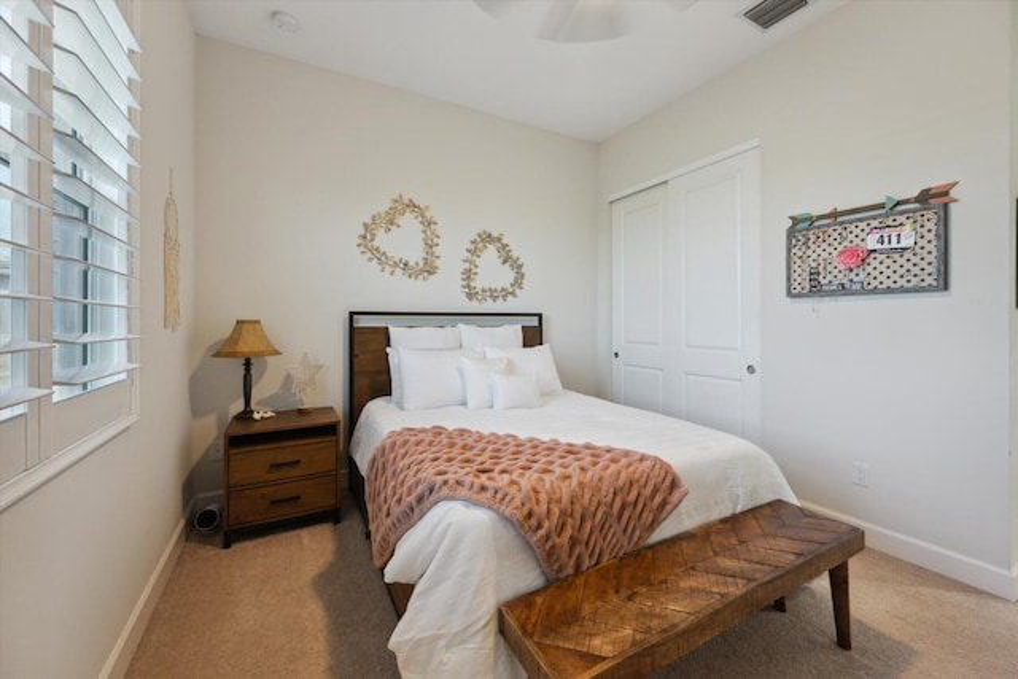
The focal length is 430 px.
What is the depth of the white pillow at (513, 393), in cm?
262.5
